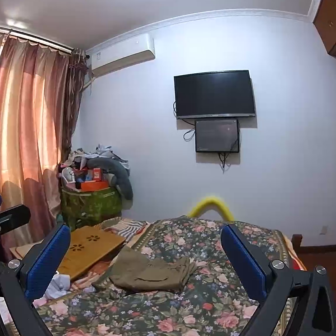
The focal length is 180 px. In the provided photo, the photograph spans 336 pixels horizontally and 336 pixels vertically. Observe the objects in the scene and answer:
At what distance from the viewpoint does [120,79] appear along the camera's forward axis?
1.908 m

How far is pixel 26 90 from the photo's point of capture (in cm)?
135.1

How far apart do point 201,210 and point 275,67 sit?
1.596 metres

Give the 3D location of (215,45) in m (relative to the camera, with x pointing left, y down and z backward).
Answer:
(-0.528, -1.244, -1.479)

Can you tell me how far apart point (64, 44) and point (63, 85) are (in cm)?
62.5

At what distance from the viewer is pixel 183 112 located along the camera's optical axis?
63.68 inches

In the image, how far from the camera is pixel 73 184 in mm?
1676

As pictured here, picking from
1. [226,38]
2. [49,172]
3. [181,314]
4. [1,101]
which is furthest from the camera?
[49,172]

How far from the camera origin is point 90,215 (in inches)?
63.35

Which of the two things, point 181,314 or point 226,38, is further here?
point 226,38

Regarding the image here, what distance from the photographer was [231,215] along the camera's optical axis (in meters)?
1.592

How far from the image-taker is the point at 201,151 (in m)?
1.593

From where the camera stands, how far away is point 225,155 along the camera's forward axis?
1.582 m

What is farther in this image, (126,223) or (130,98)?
(130,98)

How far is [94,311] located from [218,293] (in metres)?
0.387

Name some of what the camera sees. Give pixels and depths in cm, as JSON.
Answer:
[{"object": "wooden board", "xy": [89, 251], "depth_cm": 78.2}, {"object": "pants", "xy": [150, 271], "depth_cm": 55.7}]

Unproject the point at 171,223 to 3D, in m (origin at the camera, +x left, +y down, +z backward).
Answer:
(-0.024, 0.308, -0.975)

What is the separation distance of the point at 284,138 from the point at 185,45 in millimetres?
1330
